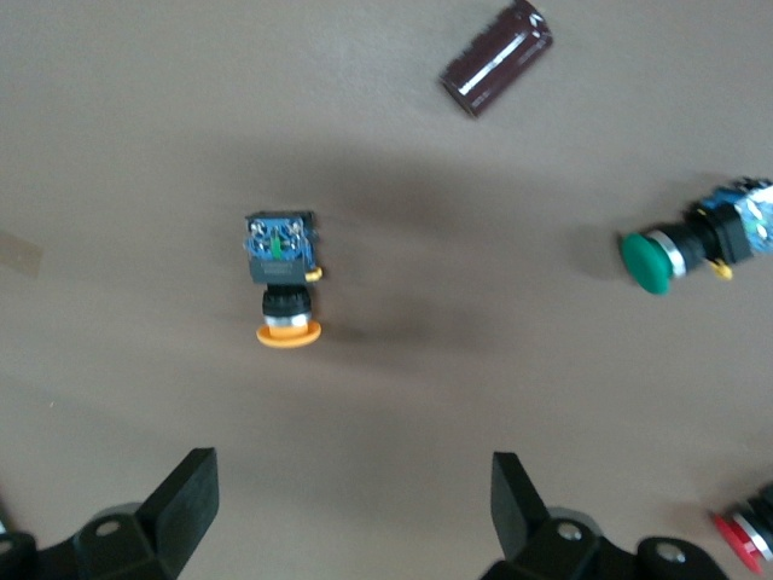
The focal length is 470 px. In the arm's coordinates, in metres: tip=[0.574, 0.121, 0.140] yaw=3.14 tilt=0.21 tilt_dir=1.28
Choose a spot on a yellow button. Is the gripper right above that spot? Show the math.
Yellow button: pixel (286, 284)
Going straight down, the gripper lands at: (384, 313)
Error right in the image ≈ -0.054 m
Error up in the image ≈ 0.028 m
Image right, in the arm's axes = (cos(yaw), sin(yaw)) = (cos(3.14), sin(3.14)) = (-1.000, 0.002)
Image up, in the arm's axes = (-sin(yaw), cos(yaw)) = (-0.002, -1.000)
Move = error right × image right + error up × image up = -0.054 × (-1.000, 0.002) + 0.028 × (-0.002, -1.000) = (0.054, -0.028) m
New position = tip + move = (0.574, 0.121) + (0.054, -0.028) = (0.628, 0.093) m
Length of the move = √(0.054² + (-0.028)²) = 0.061 m
Lined up (within 0.02 m)? 0.061 ≥ 0.02, so no
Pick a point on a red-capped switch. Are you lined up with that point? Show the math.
Red-capped switch: pixel (743, 537)
Going straight down, the gripper lands at: (384, 313)
Error right in the image ≈ 0.247 m
Error up in the image ≈ -0.157 m
Image right, in the arm's axes = (cos(yaw), sin(yaw)) = (cos(3.14), sin(3.14)) = (-1.000, 0.002)
Image up, in the arm's axes = (-sin(yaw), cos(yaw)) = (-0.002, -1.000)
Move = error right × image right + error up × image up = 0.247 × (-1.000, 0.002) + (-0.157) × (-0.002, -1.000) = (-0.247, 0.157) m
New position = tip + move = (0.574, 0.121) + (-0.247, 0.157) = (0.327, 0.278) m
Length of the move = √((-0.247)² + 0.157²) = 0.293 m
Lined up (within 0.02 m)? 0.293 ≥ 0.02, so no
